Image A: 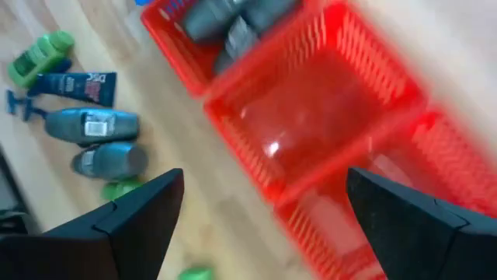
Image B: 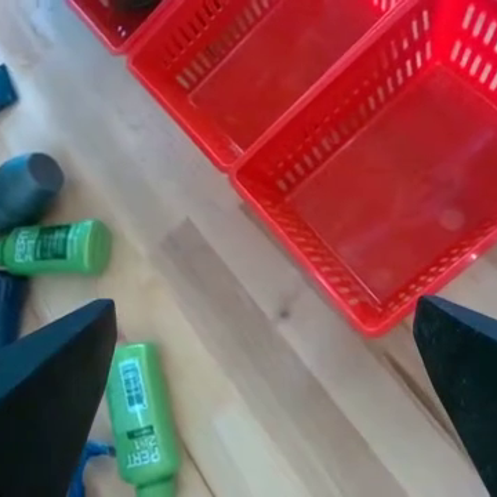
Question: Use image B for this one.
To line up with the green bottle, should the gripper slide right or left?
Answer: left

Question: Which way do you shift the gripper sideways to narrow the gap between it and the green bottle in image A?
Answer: left

